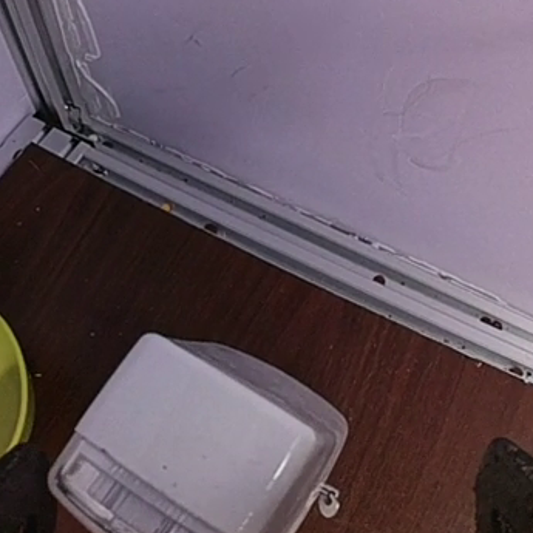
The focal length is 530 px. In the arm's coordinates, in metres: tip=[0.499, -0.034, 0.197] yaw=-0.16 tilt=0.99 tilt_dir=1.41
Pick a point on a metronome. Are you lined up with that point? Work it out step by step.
Metronome: at (201, 441)
Spot straight below the gripper: (263, 478)
Gap right in the image: about -0.010 m
Gap up in the image: about 0.006 m
Image right, in the arm's axes = (cos(yaw), sin(yaw)) = (cos(-0.16), sin(-0.16)) = (0.987, -0.159)
Image up, in the arm's axes = (-sin(yaw), cos(yaw)) = (0.159, 0.987)
Move = gap right * image right + gap up * image up = -0.010 * (0.987, -0.159) + 0.006 * (0.159, 0.987) = (-0.009, 0.008) m
New position = tip + move = (0.499, -0.034) + (-0.009, 0.008) = (0.490, -0.026) m
Length of the move = sqrt((-0.009)^2 + 0.008^2) = 0.012 m
Lined up (within 0.02 m)? 0.012 < 0.02, so yes
